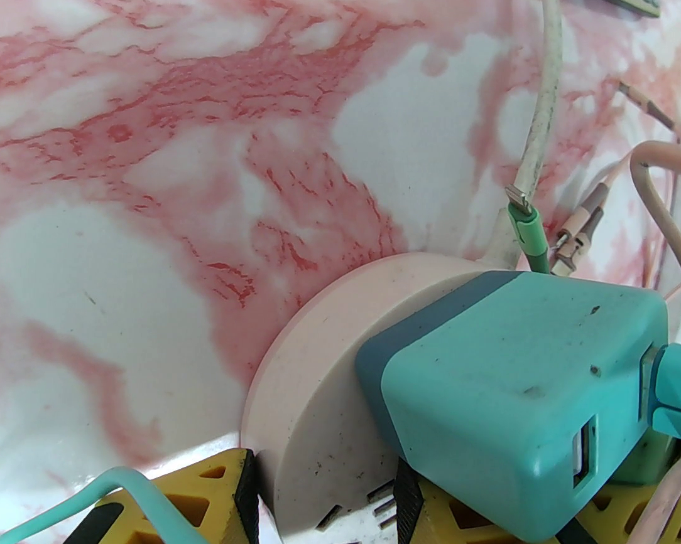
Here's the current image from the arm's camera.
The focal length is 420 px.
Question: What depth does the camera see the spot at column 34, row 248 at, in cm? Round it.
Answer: Roughly 7cm.

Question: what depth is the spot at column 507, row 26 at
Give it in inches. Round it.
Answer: Roughly 5in from the viewpoint.

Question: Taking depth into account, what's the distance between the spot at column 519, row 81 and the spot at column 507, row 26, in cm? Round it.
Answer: I get 2cm.

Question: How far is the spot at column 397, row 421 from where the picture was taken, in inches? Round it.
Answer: Looks like 3in.

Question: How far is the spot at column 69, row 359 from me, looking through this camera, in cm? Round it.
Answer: It's 8cm away.

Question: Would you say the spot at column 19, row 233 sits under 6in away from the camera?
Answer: Yes

